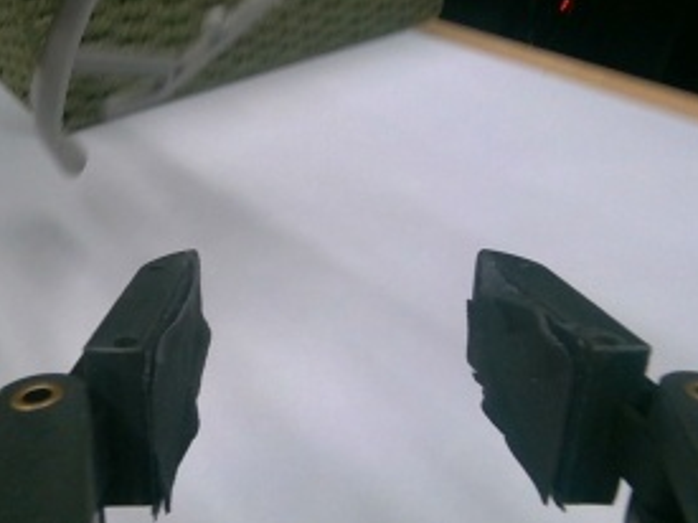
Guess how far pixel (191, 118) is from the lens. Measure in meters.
about 0.35m
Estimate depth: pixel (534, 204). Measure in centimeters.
about 30cm
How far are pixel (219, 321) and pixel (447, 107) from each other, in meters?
about 0.24m
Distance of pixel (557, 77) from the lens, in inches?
about 17in
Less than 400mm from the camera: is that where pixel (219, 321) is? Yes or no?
yes
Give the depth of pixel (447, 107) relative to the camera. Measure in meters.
about 0.38m
